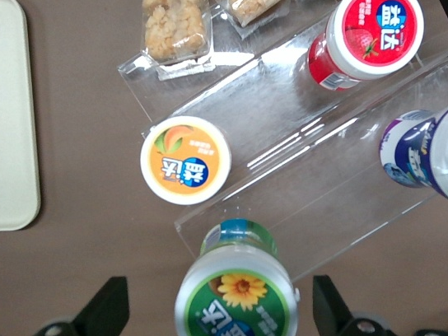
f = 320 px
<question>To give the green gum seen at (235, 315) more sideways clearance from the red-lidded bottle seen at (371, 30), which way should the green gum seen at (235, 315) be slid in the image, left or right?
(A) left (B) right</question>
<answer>A</answer>
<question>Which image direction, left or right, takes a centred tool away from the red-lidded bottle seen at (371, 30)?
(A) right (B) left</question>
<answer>B</answer>
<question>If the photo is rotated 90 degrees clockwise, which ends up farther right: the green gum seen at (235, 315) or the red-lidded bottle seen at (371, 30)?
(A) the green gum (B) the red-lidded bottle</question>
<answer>B</answer>
